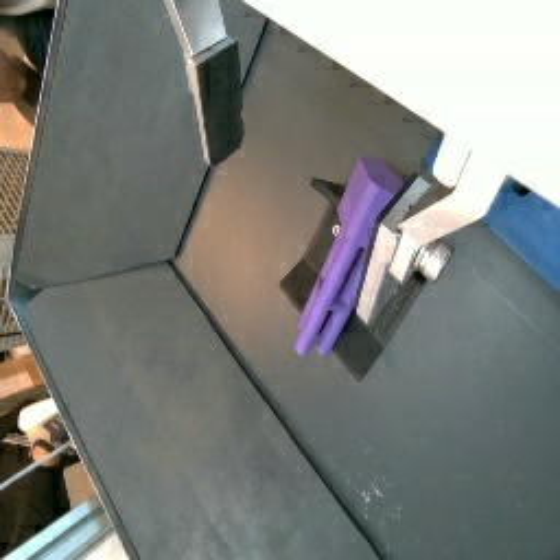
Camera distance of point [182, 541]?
39.3 cm
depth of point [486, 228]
31.3 cm
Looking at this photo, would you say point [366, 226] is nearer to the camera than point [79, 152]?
yes
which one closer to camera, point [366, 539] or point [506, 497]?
point [506, 497]
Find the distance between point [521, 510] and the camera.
31.6 cm
